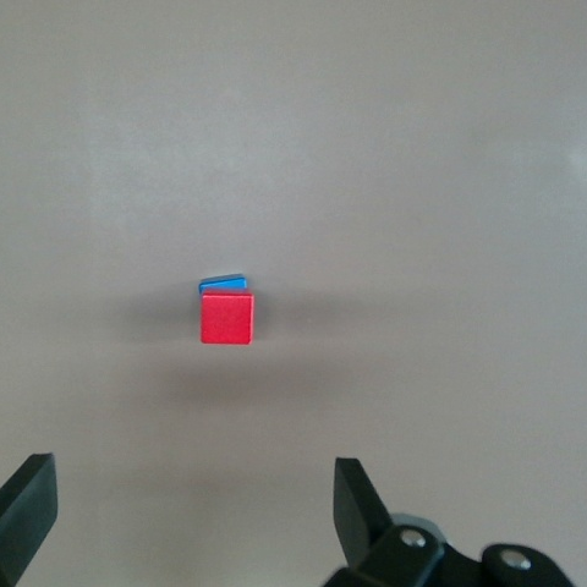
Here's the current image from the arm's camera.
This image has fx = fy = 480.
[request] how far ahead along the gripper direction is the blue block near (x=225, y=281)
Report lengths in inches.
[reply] 13.4 in.
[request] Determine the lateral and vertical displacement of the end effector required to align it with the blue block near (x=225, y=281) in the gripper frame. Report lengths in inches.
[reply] 0.3 in to the right; 1.4 in up.
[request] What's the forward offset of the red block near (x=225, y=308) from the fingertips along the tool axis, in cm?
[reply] 28.8 cm.
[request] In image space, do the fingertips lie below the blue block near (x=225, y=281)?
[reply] Yes.
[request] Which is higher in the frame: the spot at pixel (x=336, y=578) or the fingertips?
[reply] The fingertips.
